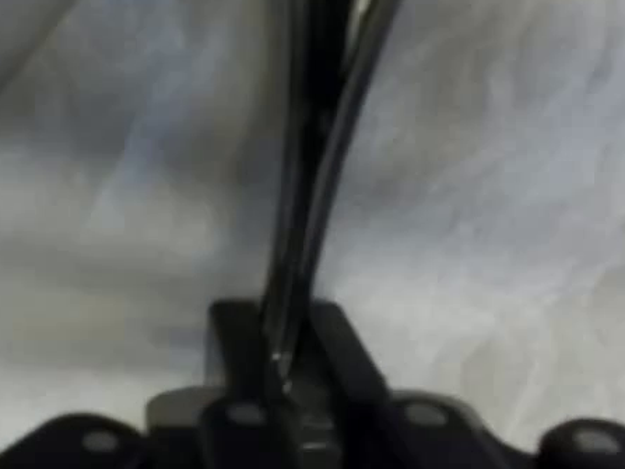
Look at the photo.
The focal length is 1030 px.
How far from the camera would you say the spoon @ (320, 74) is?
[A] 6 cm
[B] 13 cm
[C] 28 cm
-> B
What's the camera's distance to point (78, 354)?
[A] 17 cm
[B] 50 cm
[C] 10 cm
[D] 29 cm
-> A
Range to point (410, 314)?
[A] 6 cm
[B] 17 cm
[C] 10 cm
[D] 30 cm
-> B
